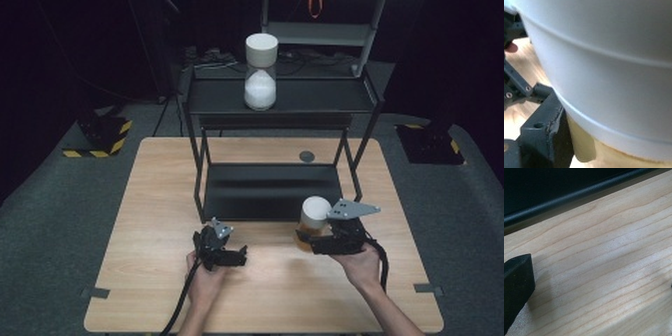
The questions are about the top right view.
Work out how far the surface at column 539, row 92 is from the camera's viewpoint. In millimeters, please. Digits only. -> 223
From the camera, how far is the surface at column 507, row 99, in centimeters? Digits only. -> 22.0
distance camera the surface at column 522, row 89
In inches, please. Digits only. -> 8.7
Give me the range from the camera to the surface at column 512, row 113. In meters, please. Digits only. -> 0.277
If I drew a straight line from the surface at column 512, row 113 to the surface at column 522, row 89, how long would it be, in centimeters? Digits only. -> 6.7
